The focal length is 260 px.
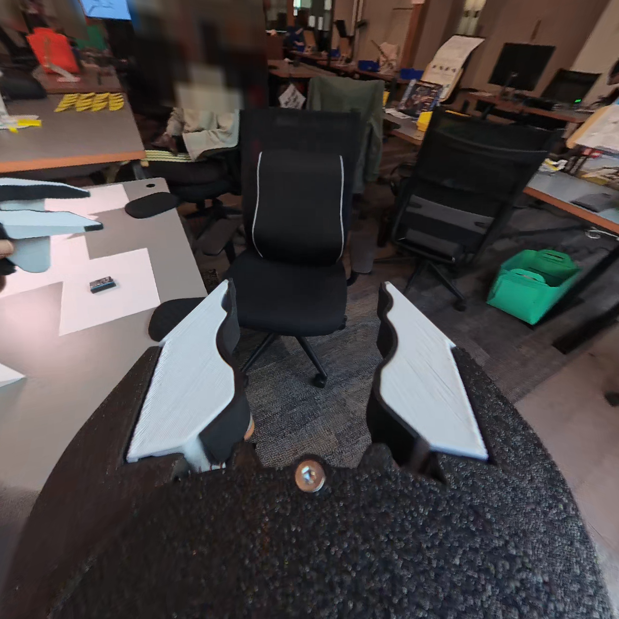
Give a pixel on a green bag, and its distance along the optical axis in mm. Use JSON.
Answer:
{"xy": [532, 284], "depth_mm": 1461}

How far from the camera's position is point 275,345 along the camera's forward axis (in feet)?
4.658

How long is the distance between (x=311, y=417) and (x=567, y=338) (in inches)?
62.15

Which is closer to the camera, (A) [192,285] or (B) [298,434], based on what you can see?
(A) [192,285]

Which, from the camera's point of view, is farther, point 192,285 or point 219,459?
point 192,285

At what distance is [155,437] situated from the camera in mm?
62

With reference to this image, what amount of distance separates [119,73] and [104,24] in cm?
142.3

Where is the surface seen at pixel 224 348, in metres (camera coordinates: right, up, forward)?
(-0.030, -0.014, 0.090)

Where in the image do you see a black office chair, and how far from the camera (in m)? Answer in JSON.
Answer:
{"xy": [294, 234], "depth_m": 1.062}

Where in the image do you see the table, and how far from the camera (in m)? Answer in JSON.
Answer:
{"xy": [67, 368], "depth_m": 0.543}

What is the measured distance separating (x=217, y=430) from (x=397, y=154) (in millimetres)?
4412

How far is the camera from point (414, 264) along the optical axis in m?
1.962

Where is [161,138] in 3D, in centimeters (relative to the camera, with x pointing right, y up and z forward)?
(-87.9, 101.3, 154.1)

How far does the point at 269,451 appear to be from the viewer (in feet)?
3.510

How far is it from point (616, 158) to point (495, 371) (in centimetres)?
124.2

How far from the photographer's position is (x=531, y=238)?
2.323 m

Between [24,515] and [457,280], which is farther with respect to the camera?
[457,280]

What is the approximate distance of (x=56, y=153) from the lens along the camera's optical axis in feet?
3.306

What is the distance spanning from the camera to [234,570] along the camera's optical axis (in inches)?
1.59

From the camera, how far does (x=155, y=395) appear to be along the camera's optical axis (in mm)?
72
